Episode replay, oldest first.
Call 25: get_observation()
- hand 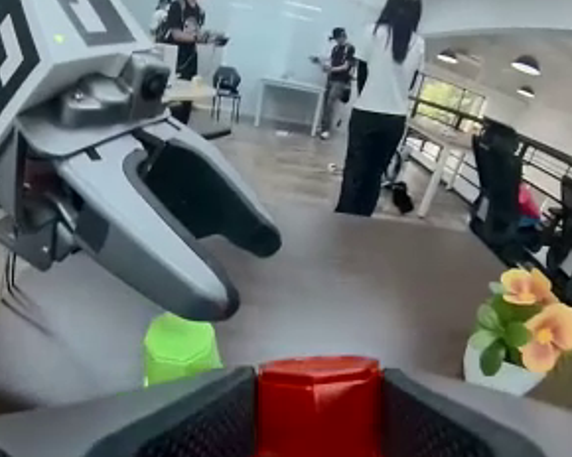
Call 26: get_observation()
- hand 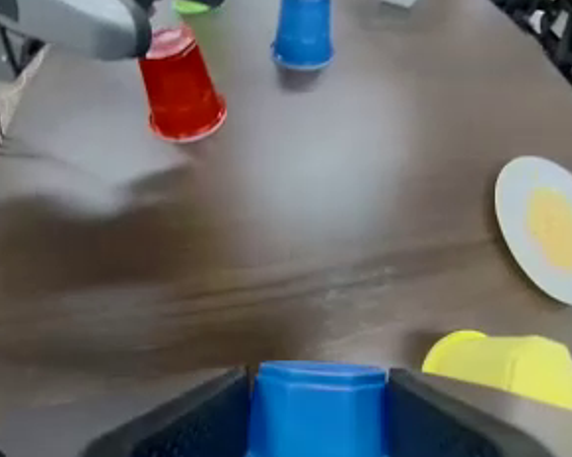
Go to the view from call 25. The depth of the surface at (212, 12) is 13 feet.
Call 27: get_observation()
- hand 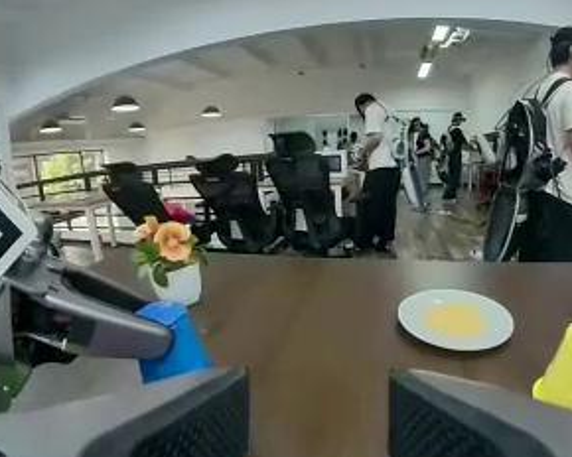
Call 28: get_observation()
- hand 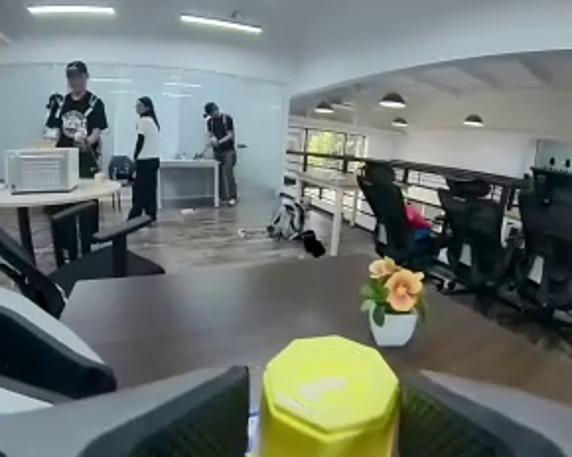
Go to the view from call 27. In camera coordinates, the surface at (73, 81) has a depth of 11 feet.
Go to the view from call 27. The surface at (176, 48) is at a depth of 9 feet.
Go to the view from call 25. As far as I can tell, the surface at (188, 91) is 6 feet from the camera.
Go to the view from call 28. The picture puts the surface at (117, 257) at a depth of 4 feet.
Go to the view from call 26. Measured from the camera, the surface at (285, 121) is 1 foot away.
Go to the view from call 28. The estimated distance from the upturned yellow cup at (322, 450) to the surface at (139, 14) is 18 feet.
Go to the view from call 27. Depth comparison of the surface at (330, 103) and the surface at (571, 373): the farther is the surface at (330, 103).
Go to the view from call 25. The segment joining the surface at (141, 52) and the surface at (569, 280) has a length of 7 feet.
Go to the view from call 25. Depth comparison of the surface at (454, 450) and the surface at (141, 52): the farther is the surface at (141, 52).
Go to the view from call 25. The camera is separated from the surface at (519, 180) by 4 feet.
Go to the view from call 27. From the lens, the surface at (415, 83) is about 14 feet away.
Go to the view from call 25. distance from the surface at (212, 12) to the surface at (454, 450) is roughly 17 feet
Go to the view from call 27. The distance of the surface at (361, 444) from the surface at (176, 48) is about 11 feet.
